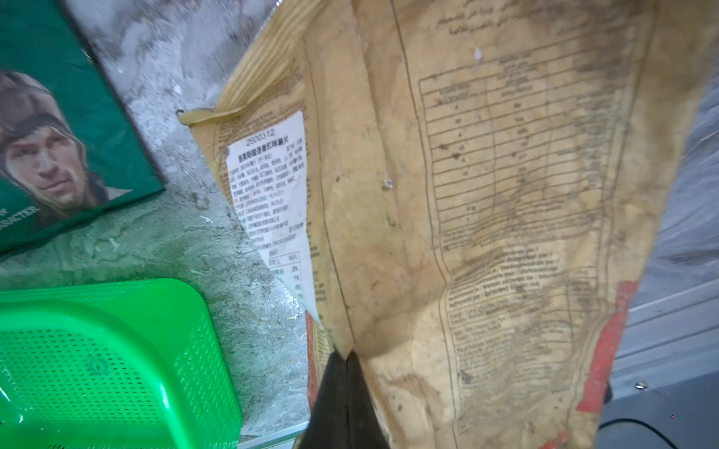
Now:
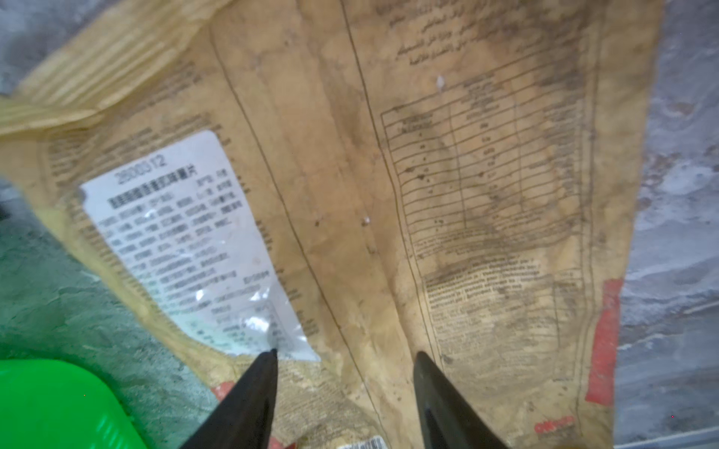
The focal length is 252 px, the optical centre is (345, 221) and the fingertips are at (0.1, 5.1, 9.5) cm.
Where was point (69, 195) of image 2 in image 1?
[222, 153]
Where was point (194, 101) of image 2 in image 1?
[298, 93]
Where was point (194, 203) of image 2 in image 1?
[281, 163]
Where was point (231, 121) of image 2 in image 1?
[310, 102]
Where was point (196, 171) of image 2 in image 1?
[287, 140]
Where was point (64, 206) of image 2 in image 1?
[218, 160]
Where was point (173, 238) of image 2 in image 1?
[262, 187]
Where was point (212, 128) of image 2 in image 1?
[302, 109]
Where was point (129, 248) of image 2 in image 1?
[239, 191]
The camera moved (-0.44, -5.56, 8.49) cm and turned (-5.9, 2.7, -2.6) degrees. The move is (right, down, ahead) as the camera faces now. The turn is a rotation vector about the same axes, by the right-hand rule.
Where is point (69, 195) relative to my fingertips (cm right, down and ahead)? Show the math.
Match in image 1: (222, 153)
Lens distortion: small
With the camera's turn undone = (222, 153) rotated by (5.9, -2.7, 2.6) degrees = (206, 116)
Parallax in x = 206 - 69 = 137 px
Pixels from centre = 206 - 345 = -139 px
Depth = (focal length * move right - pixels from centre * move ahead) / parallax = (252 * (-0.44) - (-139) * 8.49) / 137 = (-110.88 - (-1180.11)) / 137 = 1069.23 / 137 = 7.8 cm
Right of the camera = (x - centre x) * depth / focal length = (69 - 345) * 7.8 / 252 = -8.5 cm
Down from the camera = (y - centre y) * depth / focal length = (195 - 221) * 7.8 / 252 = -0.8 cm
From the fingertips = (right, down, depth) - fingertips = (-8.5, -0.8, 7.8) - (0.1, 5.1, 9.5) = (-8.6, -5.9, -1.7) cm
Between the fingers? no
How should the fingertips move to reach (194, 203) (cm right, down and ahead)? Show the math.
Match in image 1: (281, 163)
Lens distortion: small, but non-square pixels can throw off triangulation
Depth ≈ 8.8 cm
Right of the camera = (x - centre x) * depth / focal length = (194 - 345) * 8.8 / 252 = -5.3 cm
Down from the camera = (y - centre y) * depth / focal length = (203 - 221) * 8.8 / 252 = -0.6 cm
From the fingertips = (right, down, depth) - fingertips = (-5.3, -0.6, 8.8) - (0.1, 5.1, 9.5) = (-5.4, -5.7, -0.7) cm
Between the fingers? no
